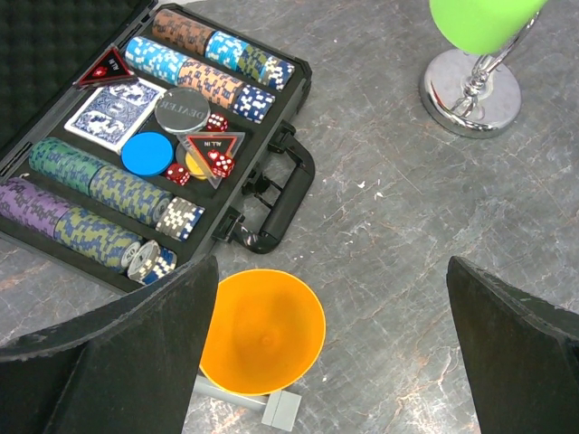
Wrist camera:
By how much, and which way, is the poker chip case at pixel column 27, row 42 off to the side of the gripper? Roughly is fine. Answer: Left: 31 centimeters
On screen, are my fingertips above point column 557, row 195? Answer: No
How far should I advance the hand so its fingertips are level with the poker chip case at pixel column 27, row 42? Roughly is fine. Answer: 30 centimeters
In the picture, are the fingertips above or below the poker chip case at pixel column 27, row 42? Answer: Below
